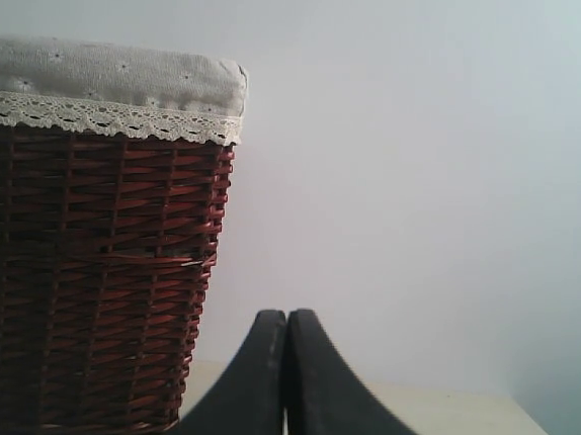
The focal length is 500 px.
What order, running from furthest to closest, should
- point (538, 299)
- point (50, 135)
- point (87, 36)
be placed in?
point (538, 299)
point (87, 36)
point (50, 135)

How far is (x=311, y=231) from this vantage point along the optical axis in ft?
2.190

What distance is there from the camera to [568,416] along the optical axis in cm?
75.9

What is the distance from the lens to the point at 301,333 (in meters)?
0.102

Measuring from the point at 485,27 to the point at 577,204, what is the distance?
268mm

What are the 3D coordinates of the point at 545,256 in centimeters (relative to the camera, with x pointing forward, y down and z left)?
(69.5, 5.3, -34.8)

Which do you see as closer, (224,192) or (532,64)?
(224,192)

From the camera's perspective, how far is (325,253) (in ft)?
2.219

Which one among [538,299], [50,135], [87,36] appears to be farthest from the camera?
[538,299]

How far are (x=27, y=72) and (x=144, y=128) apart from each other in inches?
3.58

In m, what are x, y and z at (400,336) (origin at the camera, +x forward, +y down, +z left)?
(0.712, 0.168, -0.155)

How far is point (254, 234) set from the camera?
664 mm

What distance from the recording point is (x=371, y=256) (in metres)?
0.681

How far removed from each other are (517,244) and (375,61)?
31.6cm

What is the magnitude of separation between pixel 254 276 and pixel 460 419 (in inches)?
12.82

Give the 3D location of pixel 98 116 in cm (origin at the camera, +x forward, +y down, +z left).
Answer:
(39.1, -7.9, 15.1)

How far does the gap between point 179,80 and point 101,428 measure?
325mm

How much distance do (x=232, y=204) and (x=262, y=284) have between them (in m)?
0.119

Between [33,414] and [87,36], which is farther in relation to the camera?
[87,36]

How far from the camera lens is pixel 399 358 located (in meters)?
0.720

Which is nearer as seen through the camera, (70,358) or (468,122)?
(70,358)

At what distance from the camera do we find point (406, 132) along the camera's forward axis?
0.643 meters

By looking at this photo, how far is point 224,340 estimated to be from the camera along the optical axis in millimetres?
698
